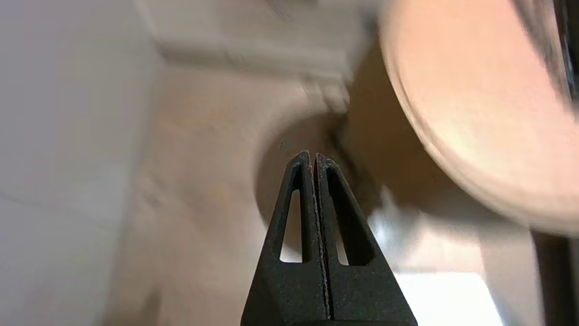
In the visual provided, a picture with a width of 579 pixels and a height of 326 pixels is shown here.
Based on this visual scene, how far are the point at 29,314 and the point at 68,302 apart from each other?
9.6cm

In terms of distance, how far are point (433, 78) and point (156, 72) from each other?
0.744m

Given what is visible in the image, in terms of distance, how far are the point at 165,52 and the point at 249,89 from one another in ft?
0.770

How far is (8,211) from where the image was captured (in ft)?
1.400

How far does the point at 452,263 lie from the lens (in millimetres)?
828

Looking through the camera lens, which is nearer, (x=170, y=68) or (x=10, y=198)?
(x=10, y=198)

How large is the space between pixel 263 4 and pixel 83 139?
0.437 m

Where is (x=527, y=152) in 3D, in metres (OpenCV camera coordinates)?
(0.268, -0.012, 0.376)

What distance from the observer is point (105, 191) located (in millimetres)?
671

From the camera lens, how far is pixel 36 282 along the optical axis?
48.5 centimetres

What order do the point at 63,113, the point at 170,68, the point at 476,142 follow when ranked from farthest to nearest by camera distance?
the point at 170,68, the point at 63,113, the point at 476,142

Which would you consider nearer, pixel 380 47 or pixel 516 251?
pixel 380 47

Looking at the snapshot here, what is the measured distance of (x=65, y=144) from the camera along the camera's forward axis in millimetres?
536

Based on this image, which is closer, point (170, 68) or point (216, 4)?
point (216, 4)

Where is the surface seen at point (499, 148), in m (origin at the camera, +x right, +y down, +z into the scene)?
(0.232, -0.016, 0.368)

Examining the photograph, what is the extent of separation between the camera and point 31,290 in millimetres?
476

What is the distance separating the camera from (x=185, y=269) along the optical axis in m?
0.748

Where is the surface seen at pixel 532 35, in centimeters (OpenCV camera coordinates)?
(30.2, -15.8, 41.9)

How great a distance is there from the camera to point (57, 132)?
51.3cm

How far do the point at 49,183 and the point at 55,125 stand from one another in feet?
0.297

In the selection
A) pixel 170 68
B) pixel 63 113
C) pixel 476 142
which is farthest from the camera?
pixel 170 68

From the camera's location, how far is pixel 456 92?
1.239 feet

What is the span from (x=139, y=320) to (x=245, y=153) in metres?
0.452
